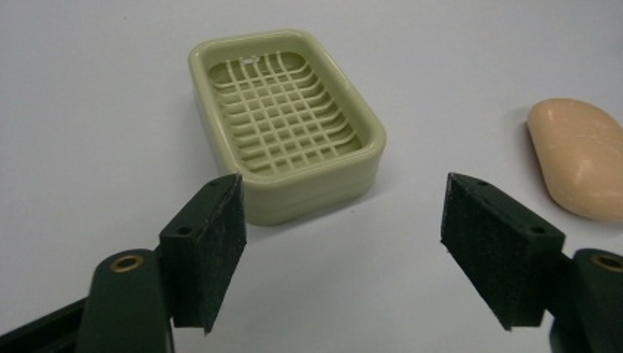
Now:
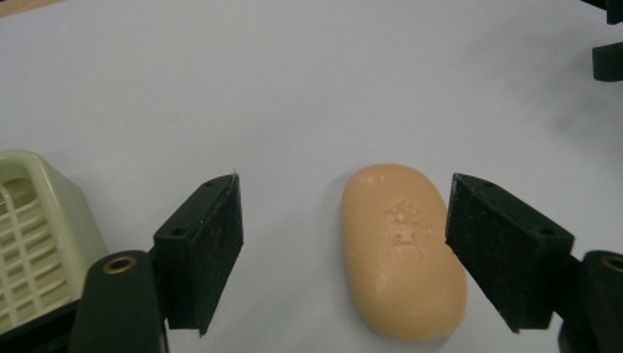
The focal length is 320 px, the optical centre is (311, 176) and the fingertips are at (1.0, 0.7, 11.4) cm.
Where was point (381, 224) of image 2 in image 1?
[577, 130]
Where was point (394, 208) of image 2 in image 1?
[586, 123]
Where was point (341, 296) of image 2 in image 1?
[531, 183]
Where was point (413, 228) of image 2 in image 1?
[605, 138]
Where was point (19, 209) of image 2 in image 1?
[291, 72]
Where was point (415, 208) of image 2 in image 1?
[604, 126]
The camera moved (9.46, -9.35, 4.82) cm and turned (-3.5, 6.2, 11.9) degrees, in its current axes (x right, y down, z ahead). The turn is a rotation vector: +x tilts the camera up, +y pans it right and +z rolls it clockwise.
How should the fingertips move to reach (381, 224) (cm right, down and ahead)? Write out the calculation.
Same point in image 1: (577, 130)
Lens distortion: small
Without the rotation = (577, 130) rotated by (3.5, -6.2, -11.9) degrees = (511, 67)
Shift in y = 67 − 224 = -157 px
Pixels from centre = 67 − 176 = -109 px
Depth = (focal length × move down − pixels from centre × move ahead) / shift = (320 × (-9.35) − (-109) × 4.82) / (-157) = (-2992 − (-525.38)) / (-157) = -2466.62 / (-157) = 15.7 cm
Right of the camera = (x − centre x) × depth / focal length = (381 − 311) × 15.7 / 320 = 3.4 cm
Down from the camera = (y − centre y) × depth / focal length = (224 − 176) × 15.7 / 320 = 2.4 cm
Offset = (right, down, depth) − fingertips = (3.4, 2.4, 15.7) − (1.0, 0.7, 11.4) = (2.4, 1.7, 4.3) cm
Between the fingers? no
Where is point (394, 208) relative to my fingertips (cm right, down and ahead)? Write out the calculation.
Same point in image 1: (586, 123)
Lens distortion: small
Without the rotation = (586, 123) rotated by (3.5, -6.2, -11.9) degrees = (518, 59)
Shift in y = 59 − 208 = -149 px
Pixels from centre = 59 − 176 = -117 px
Depth = (focal length × move down − pixels from centre × move ahead) / shift = (320 × (-9.35) − (-117) × 4.82) / (-149) = (-2992 − (-563.94)) / (-149) = -2428.06 / (-149) = 16.3 cm
Right of the camera = (x − centre x) × depth / focal length = (394 − 311) × 16.3 / 320 = 4.2 cm
Down from the camera = (y − centre y) × depth / focal length = (208 − 176) × 16.3 / 320 = 1.6 cm
Offset = (right, down, depth) − fingertips = (4.2, 1.6, 16.3) − (1.0, 0.7, 11.4) = (3.2, 0.9, 4.9) cm
Between the fingers? no
